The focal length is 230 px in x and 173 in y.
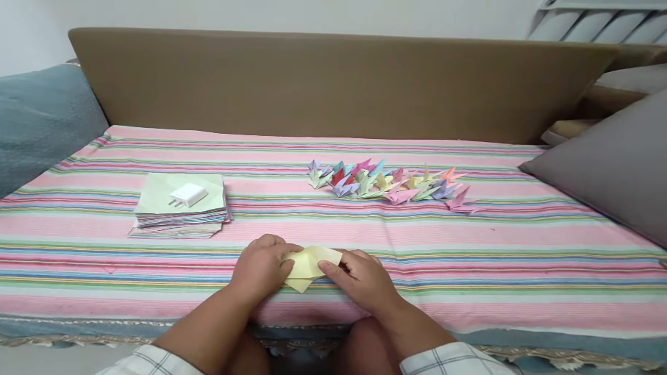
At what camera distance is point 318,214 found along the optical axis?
0.47m

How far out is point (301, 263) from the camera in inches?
13.97

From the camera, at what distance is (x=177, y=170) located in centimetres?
52.1

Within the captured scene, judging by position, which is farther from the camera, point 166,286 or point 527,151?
point 527,151

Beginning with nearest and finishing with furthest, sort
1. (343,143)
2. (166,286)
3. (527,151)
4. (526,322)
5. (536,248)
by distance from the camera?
(166,286) → (526,322) → (536,248) → (343,143) → (527,151)

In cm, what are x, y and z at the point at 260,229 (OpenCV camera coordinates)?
(-12.9, 9.9, 39.9)

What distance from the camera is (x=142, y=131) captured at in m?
0.67

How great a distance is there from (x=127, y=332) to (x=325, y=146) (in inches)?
29.37

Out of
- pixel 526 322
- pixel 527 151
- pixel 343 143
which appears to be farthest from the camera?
pixel 527 151

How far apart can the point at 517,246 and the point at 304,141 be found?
1.876 feet

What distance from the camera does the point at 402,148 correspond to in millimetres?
809

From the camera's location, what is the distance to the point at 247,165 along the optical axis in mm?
599

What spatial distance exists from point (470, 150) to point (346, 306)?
0.76m

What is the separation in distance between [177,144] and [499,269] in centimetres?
80.6

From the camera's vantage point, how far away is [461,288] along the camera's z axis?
0.39 meters

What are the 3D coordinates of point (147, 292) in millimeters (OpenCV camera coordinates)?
(-260, 198, 276)

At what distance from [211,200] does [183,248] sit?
115 mm

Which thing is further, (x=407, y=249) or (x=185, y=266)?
(x=407, y=249)

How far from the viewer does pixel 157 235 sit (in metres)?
0.34

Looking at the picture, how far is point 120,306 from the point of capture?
266mm

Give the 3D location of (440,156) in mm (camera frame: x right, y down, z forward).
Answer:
(306, -122, 798)

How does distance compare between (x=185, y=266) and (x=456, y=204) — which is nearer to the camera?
(x=185, y=266)

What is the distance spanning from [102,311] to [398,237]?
1.631ft
